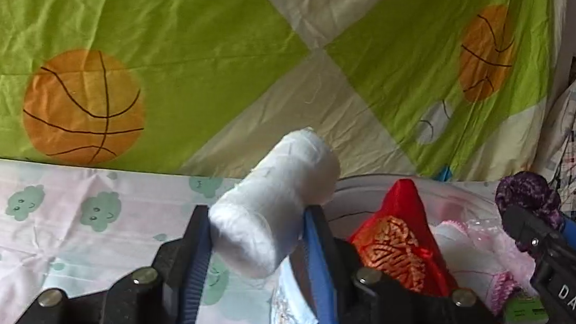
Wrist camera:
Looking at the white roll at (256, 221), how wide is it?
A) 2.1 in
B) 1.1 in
B
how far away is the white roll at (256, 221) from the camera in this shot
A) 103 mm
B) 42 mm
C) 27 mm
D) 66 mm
A
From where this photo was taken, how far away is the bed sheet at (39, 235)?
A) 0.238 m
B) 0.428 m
A
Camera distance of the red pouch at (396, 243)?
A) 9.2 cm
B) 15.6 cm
B
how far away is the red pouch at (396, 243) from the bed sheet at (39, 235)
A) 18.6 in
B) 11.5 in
B
